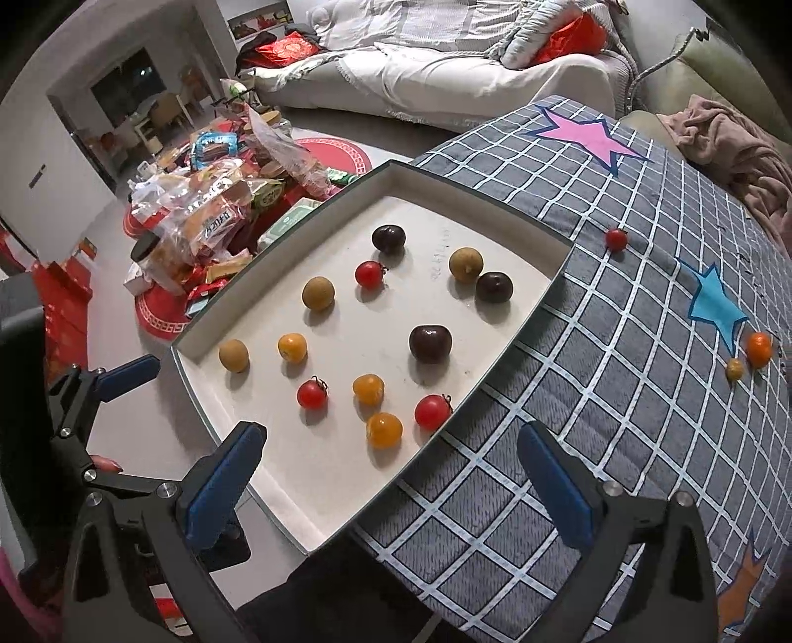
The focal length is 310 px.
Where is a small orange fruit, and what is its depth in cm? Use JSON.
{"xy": [383, 427], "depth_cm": 18.0}
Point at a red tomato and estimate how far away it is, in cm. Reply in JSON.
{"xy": [433, 409], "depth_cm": 18.0}
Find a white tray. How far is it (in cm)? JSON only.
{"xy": [317, 474], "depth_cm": 18.9}
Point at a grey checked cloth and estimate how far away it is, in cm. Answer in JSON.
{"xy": [612, 365], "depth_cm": 18.8}
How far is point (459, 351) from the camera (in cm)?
21.4
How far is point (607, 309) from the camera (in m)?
0.208
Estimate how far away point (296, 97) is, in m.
1.581
